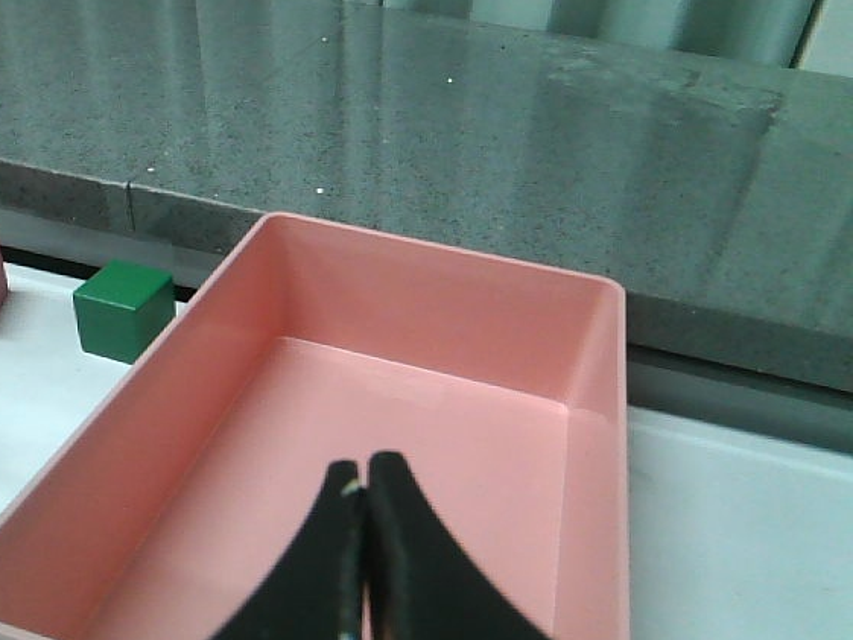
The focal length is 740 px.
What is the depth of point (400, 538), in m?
0.088
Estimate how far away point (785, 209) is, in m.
0.593
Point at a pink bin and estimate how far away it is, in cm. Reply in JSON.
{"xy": [333, 341], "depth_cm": 53.4}
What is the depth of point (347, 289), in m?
0.506
